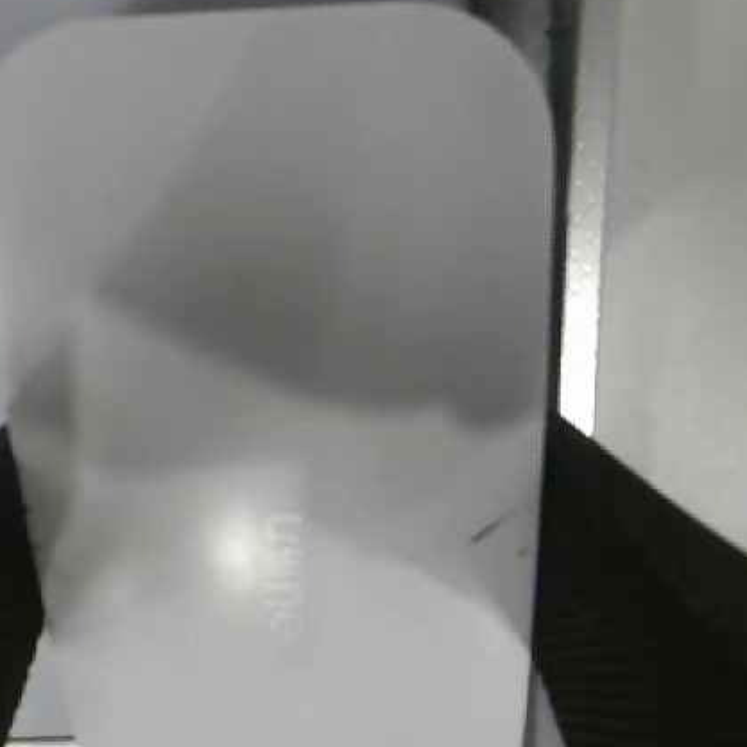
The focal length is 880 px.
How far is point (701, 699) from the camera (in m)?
0.068
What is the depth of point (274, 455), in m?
0.098
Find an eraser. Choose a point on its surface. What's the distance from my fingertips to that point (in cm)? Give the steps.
Where the fingertips would meet: pixel (280, 468), depth ≈ 12.1 cm
Eraser: pixel (269, 353), depth ≈ 9.4 cm
Ahead = object depth - fingertip depth = 9.4 - 12.1 = -2.7 cm
Right of the fingertips ≈ -0.1 cm
Down from the fingertips ≈ -1.8 cm
Straight-line distance = √(ahead² + right² + down²) = √((-2.7)² + (-0.1)² + (-1.8)²) = 3.2 cm
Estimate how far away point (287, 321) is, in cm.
9.3
